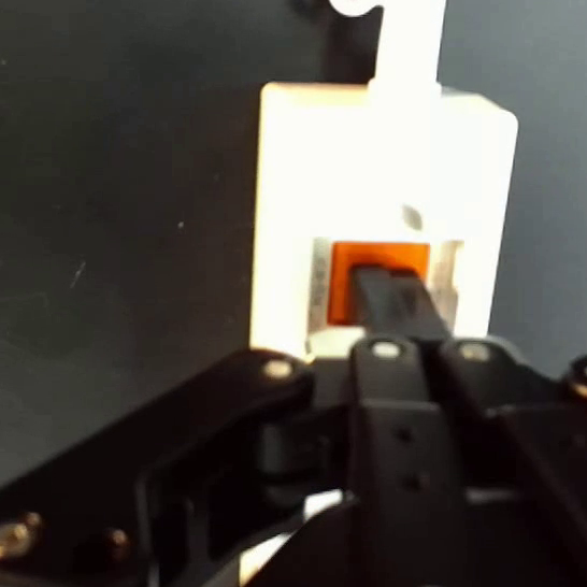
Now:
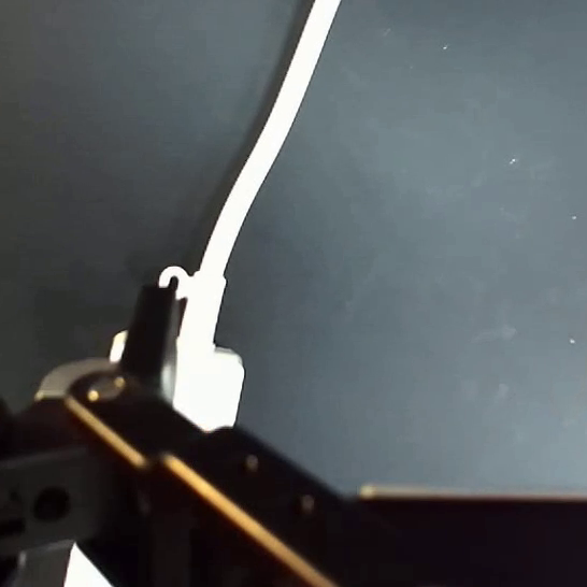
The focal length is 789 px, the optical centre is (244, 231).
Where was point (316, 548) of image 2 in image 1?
on the gripper
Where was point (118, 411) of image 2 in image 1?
on the gripper
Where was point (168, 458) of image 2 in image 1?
on the gripper
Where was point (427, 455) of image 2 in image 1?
out of view
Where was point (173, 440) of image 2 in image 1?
on the gripper
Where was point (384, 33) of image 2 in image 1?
out of view
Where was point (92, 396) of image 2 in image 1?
on the gripper
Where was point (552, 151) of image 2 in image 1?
out of view
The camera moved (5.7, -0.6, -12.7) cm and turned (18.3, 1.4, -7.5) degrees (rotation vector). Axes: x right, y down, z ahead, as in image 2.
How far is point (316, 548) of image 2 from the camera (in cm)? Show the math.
In image 1: it moves with the camera, so can't triangulate
Estimated depth ≈ 7.7 cm
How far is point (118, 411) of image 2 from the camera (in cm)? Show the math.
In image 1: it moves with the camera, so can't triangulate
Estimated depth ≈ 11.1 cm
